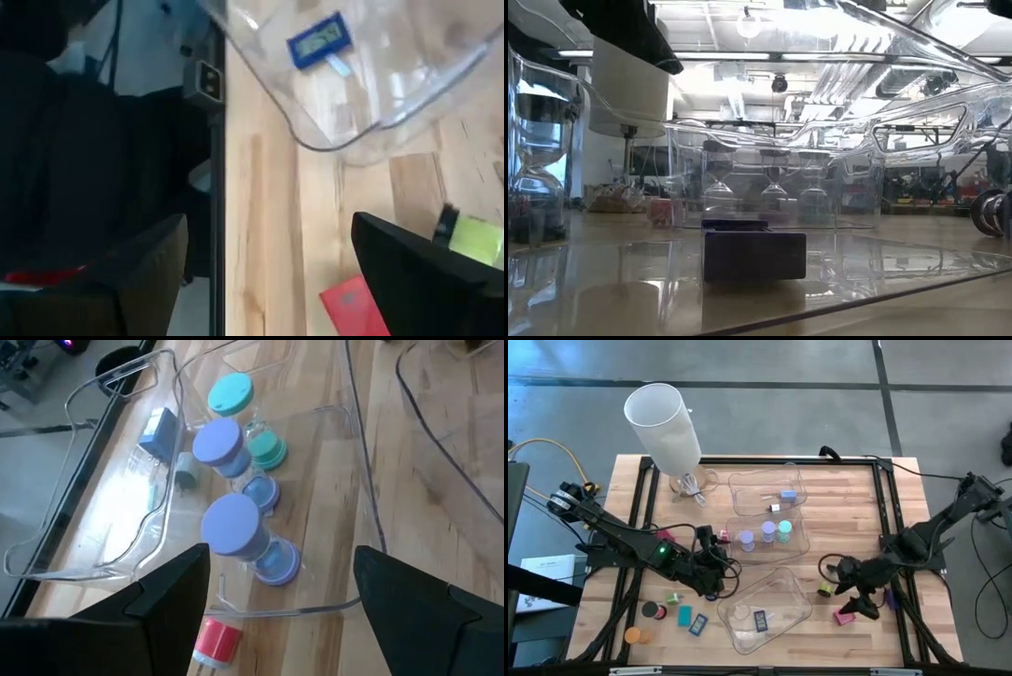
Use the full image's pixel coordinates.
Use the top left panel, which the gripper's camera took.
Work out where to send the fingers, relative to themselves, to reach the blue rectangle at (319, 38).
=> right: 6.5 centimeters, up: 7.4 centimeters, forward: 25.7 centimeters
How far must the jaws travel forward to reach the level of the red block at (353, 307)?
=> approximately 9.5 centimeters
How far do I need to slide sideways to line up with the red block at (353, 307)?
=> right: 7.4 centimeters
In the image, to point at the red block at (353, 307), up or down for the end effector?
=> down
